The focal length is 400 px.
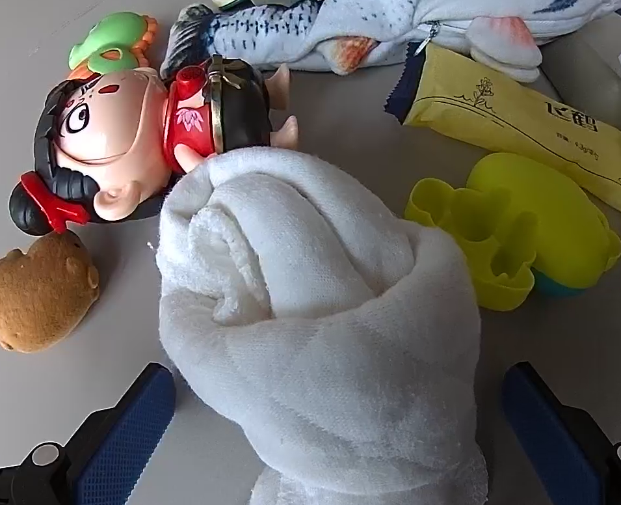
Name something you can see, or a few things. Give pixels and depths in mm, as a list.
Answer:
- doll (125, 144): 106 mm
- brown plush (34, 300): 102 mm
- crumpled white towel (327, 320): 66 mm
- green toy (112, 40): 163 mm

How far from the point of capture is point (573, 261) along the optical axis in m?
0.094

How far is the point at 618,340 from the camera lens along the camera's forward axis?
0.108m

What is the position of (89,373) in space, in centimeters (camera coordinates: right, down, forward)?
(-7.5, 3.9, 11.5)

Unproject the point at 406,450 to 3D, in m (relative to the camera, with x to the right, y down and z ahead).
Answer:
(0.017, 0.036, 0.066)

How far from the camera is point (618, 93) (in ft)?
0.410

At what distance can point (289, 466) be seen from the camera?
0.235 feet

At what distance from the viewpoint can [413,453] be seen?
0.067 metres

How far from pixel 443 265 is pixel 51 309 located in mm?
113

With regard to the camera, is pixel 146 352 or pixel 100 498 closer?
pixel 100 498

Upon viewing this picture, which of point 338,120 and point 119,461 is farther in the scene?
point 338,120

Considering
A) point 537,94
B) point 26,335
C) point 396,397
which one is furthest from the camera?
point 537,94

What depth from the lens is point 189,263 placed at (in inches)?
3.63

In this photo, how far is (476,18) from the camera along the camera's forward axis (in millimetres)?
132

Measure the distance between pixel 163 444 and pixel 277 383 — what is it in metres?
0.066

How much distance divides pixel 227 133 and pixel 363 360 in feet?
0.257

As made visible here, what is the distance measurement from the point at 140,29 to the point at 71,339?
152 millimetres

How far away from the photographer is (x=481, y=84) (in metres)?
0.132
